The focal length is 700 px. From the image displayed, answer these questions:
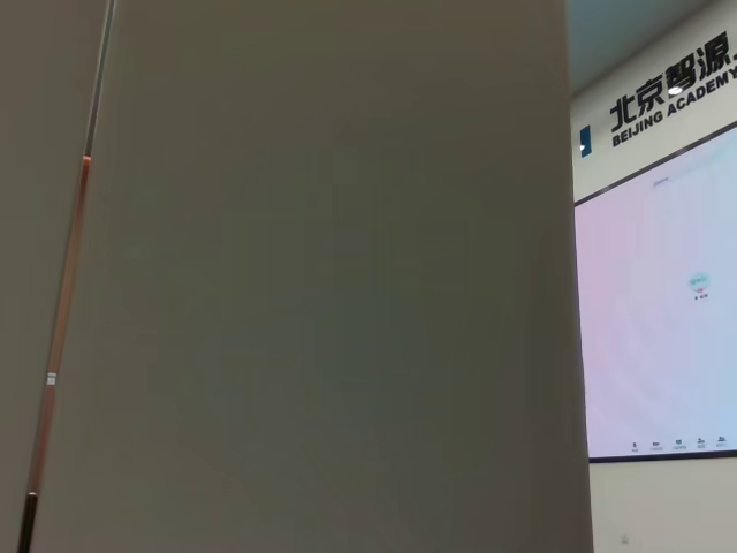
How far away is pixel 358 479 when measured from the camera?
0.463 m

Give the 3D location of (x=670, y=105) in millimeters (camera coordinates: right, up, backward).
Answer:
(2386, 1402, -5708)

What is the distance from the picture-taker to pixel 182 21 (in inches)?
19.44

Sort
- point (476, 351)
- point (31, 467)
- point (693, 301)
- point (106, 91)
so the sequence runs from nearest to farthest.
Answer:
1. point (31, 467)
2. point (106, 91)
3. point (476, 351)
4. point (693, 301)

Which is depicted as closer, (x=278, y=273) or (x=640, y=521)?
(x=278, y=273)

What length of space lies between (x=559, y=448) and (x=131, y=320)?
32.4cm

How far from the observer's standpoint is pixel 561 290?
1.877ft

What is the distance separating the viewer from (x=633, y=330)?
5.836m

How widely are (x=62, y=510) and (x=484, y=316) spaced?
0.312 meters

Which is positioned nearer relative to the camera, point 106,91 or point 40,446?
point 40,446

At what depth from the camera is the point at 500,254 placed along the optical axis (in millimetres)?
556

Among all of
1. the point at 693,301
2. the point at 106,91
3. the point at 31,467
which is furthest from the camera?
the point at 693,301

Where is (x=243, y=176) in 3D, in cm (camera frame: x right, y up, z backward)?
(-9.2, 7.0, -48.3)

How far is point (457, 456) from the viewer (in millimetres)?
497

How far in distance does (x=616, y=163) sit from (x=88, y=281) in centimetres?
614.3

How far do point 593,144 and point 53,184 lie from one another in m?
6.378

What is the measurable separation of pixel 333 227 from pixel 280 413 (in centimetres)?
13.7

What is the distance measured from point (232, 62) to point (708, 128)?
18.483 feet

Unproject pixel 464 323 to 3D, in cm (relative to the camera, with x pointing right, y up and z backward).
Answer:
(6.7, -3.4, -52.7)

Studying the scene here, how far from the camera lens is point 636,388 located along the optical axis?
584.7 cm

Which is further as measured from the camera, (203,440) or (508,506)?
(508,506)

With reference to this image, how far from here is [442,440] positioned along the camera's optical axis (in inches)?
19.50

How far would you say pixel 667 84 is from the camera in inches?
227.56
